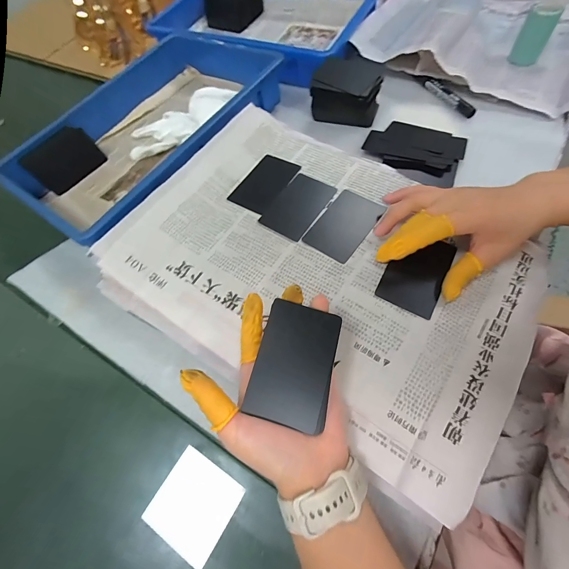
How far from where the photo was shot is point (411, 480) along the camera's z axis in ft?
0.744

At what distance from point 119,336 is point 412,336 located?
0.983 feet

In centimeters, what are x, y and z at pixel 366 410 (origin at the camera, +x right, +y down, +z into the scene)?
(6.7, 10.2, 25.1)

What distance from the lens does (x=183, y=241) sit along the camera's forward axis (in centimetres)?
34.0

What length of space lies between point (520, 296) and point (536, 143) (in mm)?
248

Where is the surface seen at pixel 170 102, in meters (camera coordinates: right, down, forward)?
(-0.197, -0.313, 0.527)

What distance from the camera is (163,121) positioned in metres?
0.486

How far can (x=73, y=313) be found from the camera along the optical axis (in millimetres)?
342

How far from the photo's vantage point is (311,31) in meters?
0.577

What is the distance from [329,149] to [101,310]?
1.090 ft

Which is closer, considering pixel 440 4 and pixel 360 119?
pixel 360 119

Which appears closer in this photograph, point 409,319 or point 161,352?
point 409,319

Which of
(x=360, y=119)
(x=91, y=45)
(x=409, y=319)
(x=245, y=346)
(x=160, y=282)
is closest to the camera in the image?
(x=245, y=346)

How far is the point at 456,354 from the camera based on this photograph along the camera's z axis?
10.41 inches

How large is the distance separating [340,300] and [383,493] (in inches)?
6.22

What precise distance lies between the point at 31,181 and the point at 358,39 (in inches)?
21.03

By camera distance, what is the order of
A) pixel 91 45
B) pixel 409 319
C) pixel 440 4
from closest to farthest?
pixel 409 319 < pixel 440 4 < pixel 91 45

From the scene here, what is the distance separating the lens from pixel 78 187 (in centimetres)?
45.6

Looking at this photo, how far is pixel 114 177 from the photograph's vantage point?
1.494ft

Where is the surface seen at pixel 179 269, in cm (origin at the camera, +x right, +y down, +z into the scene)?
(-11.2, -1.6, 32.7)

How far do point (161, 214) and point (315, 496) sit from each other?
301 mm

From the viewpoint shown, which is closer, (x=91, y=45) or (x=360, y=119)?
(x=360, y=119)

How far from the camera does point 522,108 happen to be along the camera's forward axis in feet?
1.373
